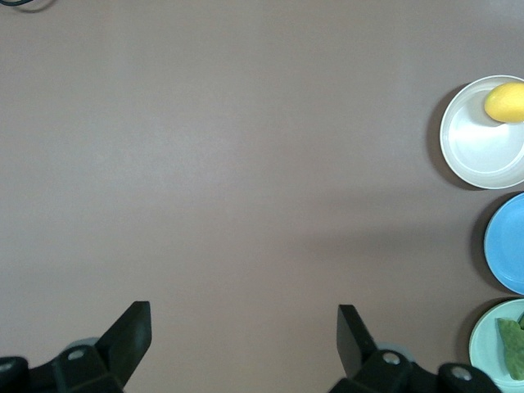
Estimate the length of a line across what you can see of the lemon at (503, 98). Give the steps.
True span: about 6.3 cm
Edges: (503, 83), (503, 122)
Apparent span = 122 - 83 = 39 px
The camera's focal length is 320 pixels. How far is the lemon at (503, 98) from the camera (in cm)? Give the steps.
Distance from the camera = focal length * true span / apparent span = 320 * 6.3 / 39 = 51.7 cm
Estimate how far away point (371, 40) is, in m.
0.567
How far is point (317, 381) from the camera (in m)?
0.620
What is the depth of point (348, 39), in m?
0.568
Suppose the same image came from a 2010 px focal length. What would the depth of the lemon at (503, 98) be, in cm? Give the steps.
Distance from the camera = focal length * true span / apparent span = 2010 * 6.3 / 39 = 324.7 cm
